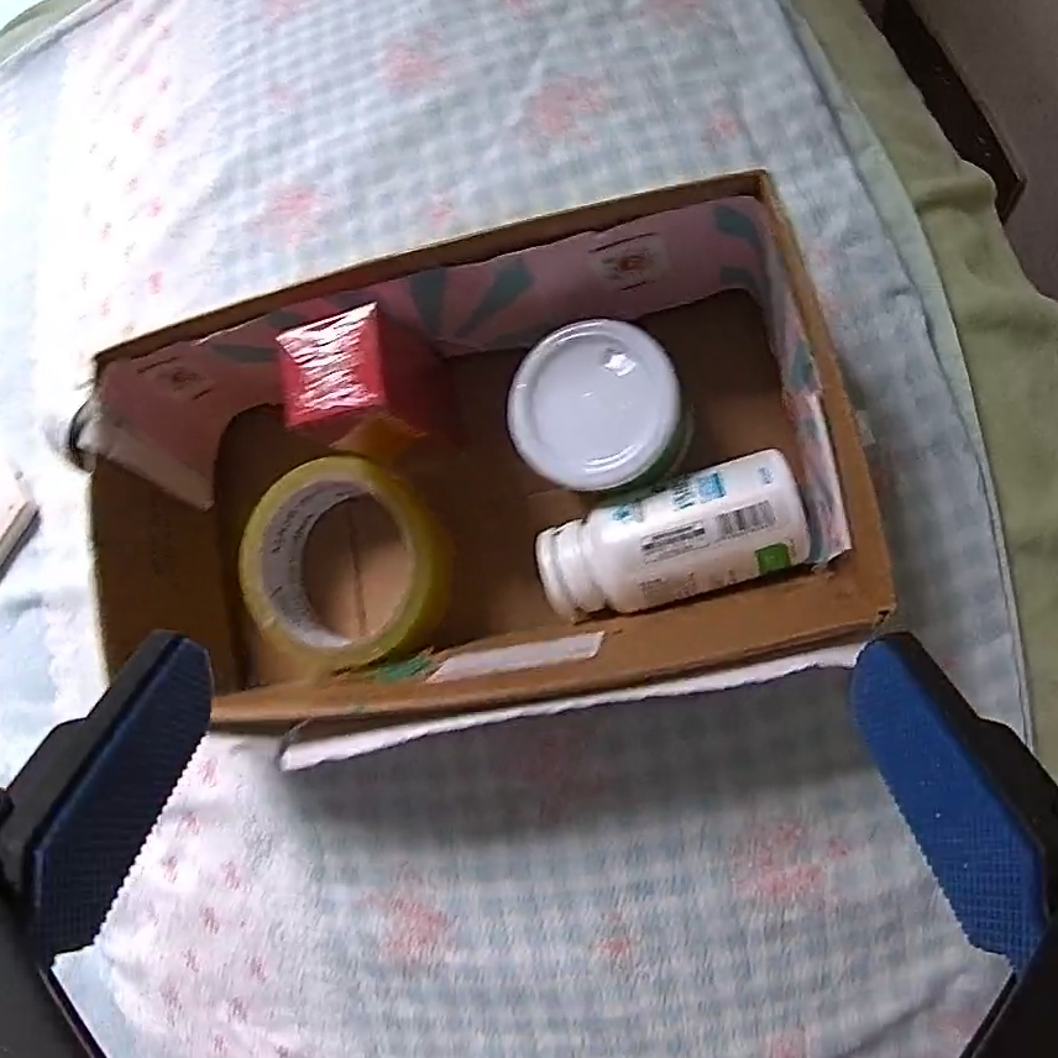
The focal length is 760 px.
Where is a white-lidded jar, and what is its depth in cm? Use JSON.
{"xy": [598, 419], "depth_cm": 30.3}
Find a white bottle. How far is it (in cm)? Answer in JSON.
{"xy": [722, 525], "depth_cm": 28.5}
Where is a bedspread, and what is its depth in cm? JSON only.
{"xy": [653, 938], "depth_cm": 28.8}
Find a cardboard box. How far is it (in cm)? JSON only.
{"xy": [701, 262], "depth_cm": 31.9}
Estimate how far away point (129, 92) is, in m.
0.51
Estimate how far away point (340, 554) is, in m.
0.38
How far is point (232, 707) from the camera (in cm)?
26.8
